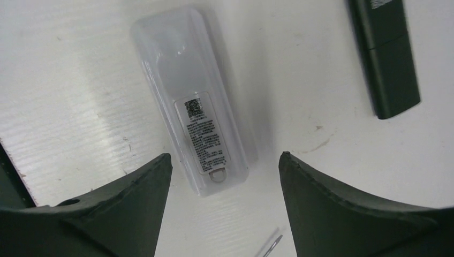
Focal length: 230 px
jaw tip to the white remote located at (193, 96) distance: 46 millimeters
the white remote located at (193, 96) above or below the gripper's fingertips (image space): above
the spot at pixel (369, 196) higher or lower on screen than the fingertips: lower
